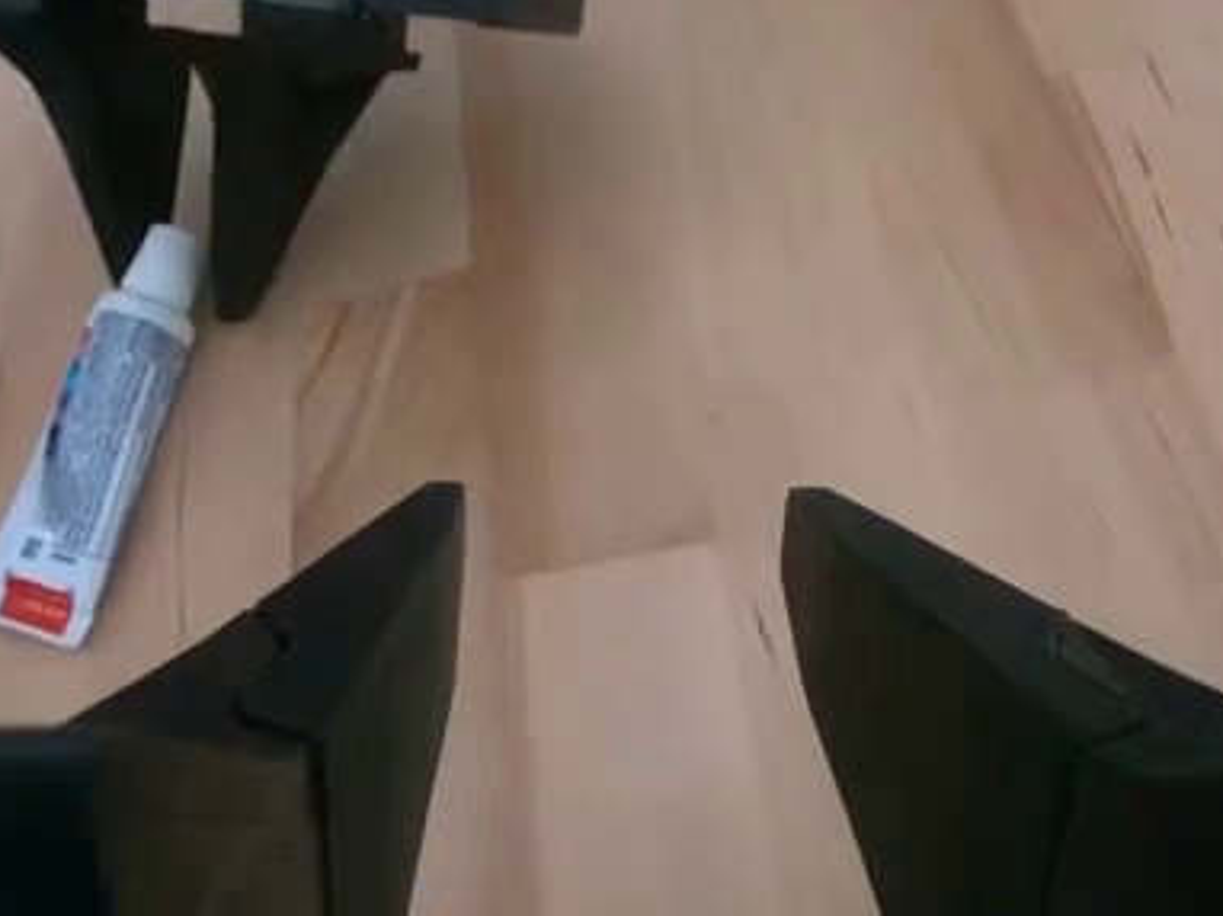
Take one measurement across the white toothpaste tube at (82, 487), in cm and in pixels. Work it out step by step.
Actual size ≈ 9.9 cm
Opposite edges: (16, 629), (197, 244)
Size in the image = √((197 − 16)² + (629 − 244)²) = 425 px
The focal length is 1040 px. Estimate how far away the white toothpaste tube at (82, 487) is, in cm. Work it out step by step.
Distance from the camera = focal length × actual size / size in the image = 1040 × 9.9 / 425 = 24.2 cm
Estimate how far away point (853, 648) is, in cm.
8.7
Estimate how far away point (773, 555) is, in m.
0.199
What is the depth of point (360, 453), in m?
0.236
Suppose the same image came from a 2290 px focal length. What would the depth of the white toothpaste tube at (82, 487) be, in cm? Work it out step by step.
Distance from the camera = focal length × actual size / size in the image = 2290 × 9.9 / 425 = 53.3 cm
